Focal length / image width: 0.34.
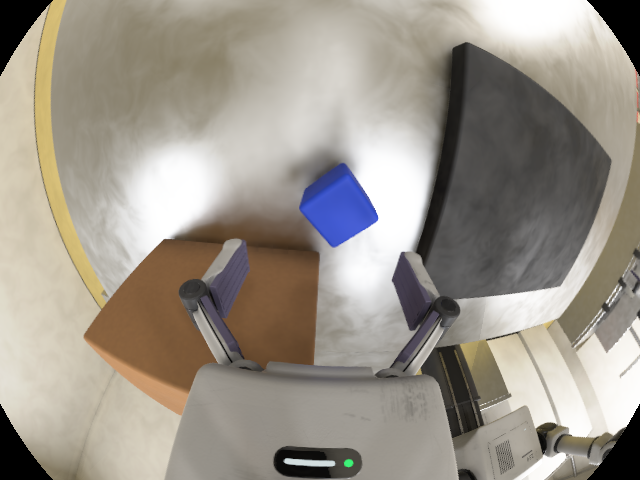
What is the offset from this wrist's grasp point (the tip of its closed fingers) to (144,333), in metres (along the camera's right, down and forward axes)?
(-0.148, 0.065, -0.009)

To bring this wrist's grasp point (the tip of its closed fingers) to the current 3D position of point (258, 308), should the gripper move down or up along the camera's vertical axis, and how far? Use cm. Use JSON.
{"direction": "down", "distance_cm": 4.5}

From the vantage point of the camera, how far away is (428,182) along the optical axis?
0.665ft

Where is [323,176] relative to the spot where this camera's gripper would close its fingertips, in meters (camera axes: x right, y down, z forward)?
(0.002, -0.073, 0.062)

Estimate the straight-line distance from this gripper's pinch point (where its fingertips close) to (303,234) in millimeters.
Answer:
109

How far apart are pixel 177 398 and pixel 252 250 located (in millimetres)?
178

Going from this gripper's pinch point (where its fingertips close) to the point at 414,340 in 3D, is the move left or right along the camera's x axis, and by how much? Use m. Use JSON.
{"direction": "right", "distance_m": 0.036}

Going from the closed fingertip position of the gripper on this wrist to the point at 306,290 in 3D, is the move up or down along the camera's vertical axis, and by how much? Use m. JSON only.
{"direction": "down", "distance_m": 0.033}

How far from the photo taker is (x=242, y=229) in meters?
0.240

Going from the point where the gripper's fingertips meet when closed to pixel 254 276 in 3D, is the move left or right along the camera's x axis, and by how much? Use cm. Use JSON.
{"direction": "left", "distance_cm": 6.6}

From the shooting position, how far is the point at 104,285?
332 mm

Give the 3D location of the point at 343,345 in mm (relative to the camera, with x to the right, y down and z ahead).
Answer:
(43, 192, 361)

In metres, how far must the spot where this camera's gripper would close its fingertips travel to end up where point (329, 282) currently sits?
0.149

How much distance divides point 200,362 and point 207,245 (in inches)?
6.15

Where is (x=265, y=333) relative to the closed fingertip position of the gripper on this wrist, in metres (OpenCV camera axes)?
(-0.043, 0.058, 0.015)

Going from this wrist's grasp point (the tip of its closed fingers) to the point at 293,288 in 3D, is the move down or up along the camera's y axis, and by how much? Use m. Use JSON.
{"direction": "down", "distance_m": 0.032}

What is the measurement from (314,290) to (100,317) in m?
0.223

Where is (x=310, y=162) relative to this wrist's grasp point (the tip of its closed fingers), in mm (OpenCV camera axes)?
(-11, -88, 63)

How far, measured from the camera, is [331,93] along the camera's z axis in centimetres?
16.3

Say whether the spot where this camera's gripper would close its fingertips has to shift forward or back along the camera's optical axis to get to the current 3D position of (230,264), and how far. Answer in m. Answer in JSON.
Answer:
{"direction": "back", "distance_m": 0.028}
